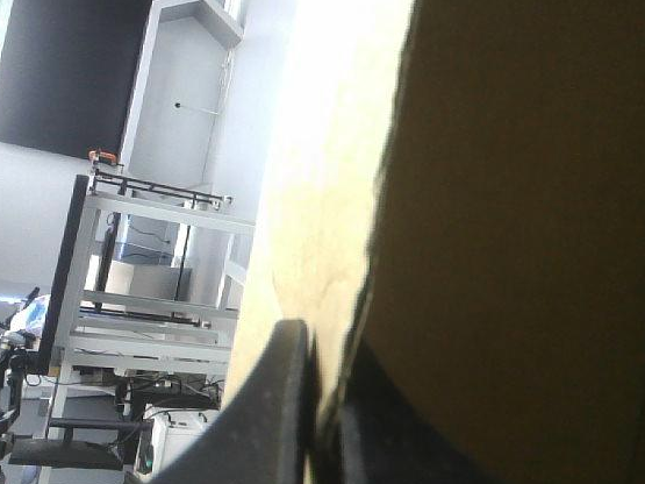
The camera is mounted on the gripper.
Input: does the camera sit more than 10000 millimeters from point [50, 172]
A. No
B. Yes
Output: A
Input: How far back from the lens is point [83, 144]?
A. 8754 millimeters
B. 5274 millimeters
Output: B
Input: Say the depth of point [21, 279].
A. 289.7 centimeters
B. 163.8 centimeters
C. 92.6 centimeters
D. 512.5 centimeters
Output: D
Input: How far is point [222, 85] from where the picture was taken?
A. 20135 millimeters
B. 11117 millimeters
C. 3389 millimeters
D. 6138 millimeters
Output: D
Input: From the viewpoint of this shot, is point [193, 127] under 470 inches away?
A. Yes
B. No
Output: A
